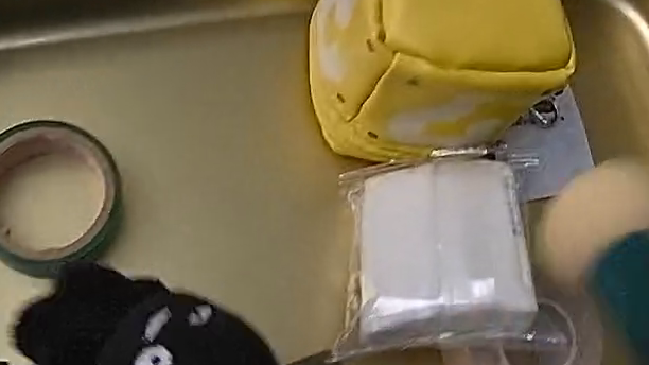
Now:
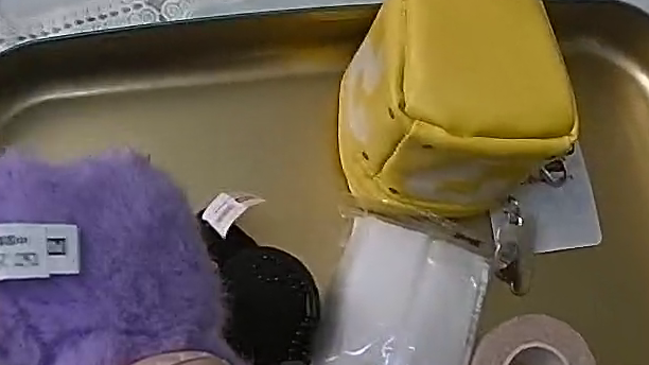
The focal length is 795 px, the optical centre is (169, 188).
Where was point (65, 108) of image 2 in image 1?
[11, 59]
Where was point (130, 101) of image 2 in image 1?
[82, 49]
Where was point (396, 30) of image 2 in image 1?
out of view
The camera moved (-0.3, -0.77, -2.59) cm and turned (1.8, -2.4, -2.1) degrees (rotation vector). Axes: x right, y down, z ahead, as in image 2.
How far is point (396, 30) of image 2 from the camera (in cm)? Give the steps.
Match in image 1: out of view, so can't triangulate
Estimated depth: about 24.3 cm
